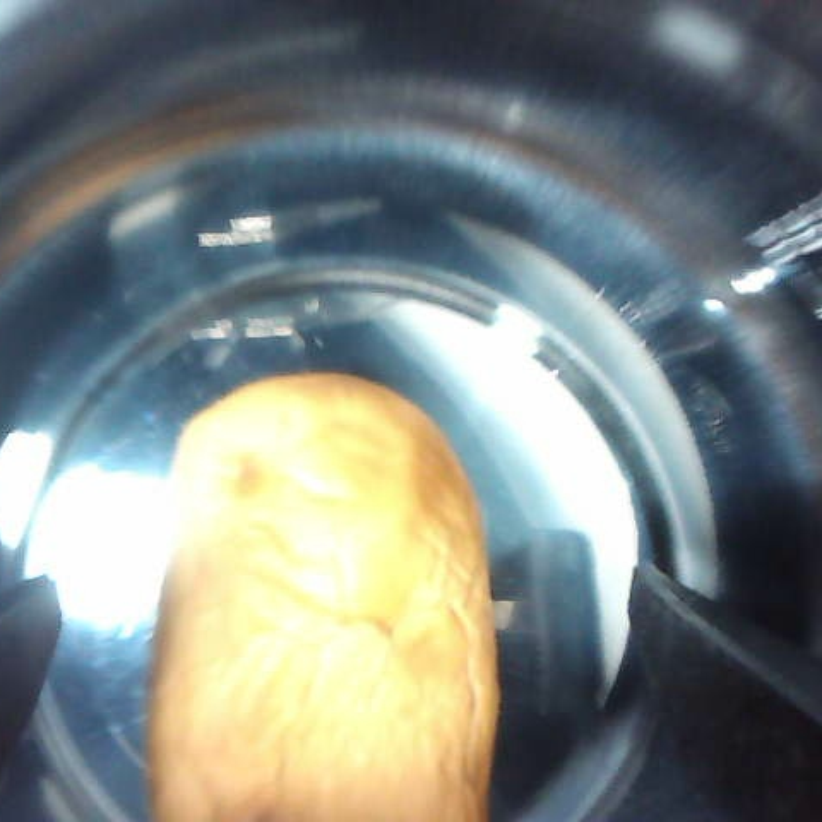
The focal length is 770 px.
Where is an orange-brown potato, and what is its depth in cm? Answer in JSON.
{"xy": [324, 680], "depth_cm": 9.5}
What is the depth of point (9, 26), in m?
0.10
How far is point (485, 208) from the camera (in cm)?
14.6
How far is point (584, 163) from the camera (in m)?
0.13
